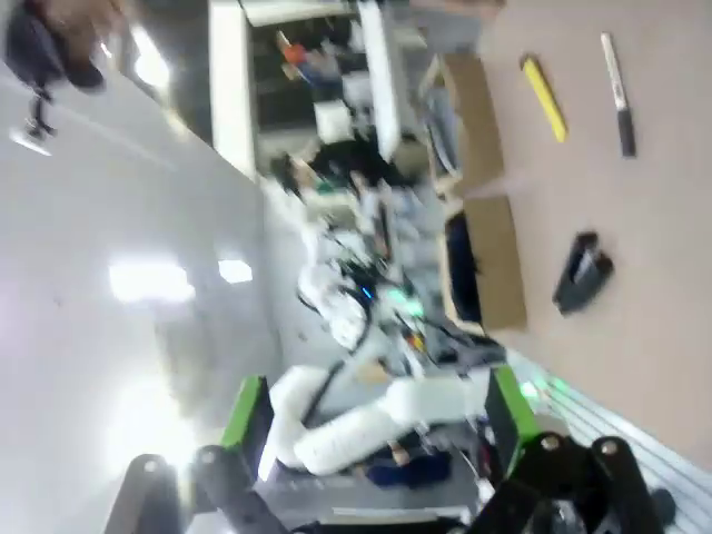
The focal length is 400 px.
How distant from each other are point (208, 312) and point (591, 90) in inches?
138.09

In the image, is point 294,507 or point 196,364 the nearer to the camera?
point 196,364

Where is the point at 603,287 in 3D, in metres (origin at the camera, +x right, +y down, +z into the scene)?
(0.304, 0.016, 0.427)

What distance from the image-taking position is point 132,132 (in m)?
2.514

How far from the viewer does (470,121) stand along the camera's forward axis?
66.7 centimetres

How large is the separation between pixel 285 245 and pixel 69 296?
386.1 cm

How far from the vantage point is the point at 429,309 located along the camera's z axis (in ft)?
8.311

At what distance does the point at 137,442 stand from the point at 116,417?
0.807 ft

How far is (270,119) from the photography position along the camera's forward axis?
16.872 ft

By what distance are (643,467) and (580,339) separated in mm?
282

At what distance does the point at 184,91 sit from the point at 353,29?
7.747ft

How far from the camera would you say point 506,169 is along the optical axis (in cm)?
66.8

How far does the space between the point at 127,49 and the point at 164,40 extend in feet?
4.561

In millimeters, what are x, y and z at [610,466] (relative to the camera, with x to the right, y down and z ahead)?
(63, 48, 78)

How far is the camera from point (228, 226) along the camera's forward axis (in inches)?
168.14

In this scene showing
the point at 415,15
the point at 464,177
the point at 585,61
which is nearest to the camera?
the point at 585,61

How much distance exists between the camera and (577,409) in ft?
2.346

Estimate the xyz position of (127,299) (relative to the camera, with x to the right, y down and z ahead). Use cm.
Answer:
(-144.1, 15.8, 224.0)

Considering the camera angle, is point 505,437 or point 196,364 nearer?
point 505,437

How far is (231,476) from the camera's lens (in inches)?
3.68

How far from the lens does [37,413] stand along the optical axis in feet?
4.272

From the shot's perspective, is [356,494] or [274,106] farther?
[274,106]

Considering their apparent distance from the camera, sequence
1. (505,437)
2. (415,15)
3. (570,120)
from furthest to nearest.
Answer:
1. (415,15)
2. (570,120)
3. (505,437)
